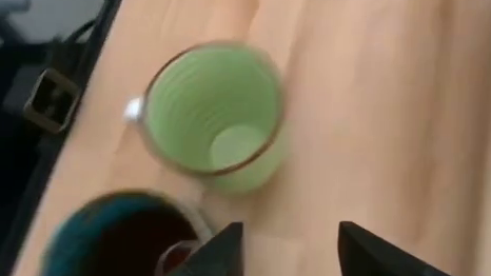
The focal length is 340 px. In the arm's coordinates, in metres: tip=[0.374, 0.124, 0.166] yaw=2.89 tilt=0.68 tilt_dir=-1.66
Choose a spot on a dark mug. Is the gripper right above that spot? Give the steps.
Dark mug: pixel (123, 247)
Where the gripper would land: (303, 263)
Gap right in the picture ≈ -0.123 m
Gap up in the picture ≈ 0.009 m
Picture right, in the arm's axes = (cos(yaw), sin(yaw)) = (cos(2.89), sin(2.89)) = (-0.969, 0.249)
Picture up, in the arm's axes = (-sin(yaw), cos(yaw)) = (-0.249, -0.969)
Move = gap right × picture right + gap up × picture up = -0.123 × (-0.969, 0.249) + 0.009 × (-0.249, -0.969) = (0.117, -0.039) m
Goal = tip + move = (0.374, 0.124) + (0.117, -0.039) = (0.491, 0.085) m
Length of the move = √(0.117² + (-0.039)²) = 0.123 m
Lined up (within 0.02 m)? 0.123 ≥ 0.02, so no
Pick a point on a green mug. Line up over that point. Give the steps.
Green mug: pixel (213, 117)
Where the gripper would land: (303, 263)
Gap right in the picture ≈ -0.070 m
Gap up in the picture ≈ 0.116 m
Picture right, in the arm's axes = (cos(yaw), sin(yaw)) = (cos(2.89), sin(2.89)) = (-0.969, 0.249)
Picture up, in the arm's axes = (-sin(yaw), cos(yaw)) = (-0.249, -0.969)
Move = gap right × picture right + gap up × picture up = -0.070 × (-0.969, 0.249) + 0.116 × (-0.249, -0.969) = (0.039, -0.130) m
Goal = tip + move = (0.374, 0.124) + (0.039, -0.130) = (0.413, -0.006) m
Length of the move = √(0.039² + (-0.130)²) = 0.136 m
Lined up before moving (within 0.02 m)? 0.136 ≥ 0.02, so no
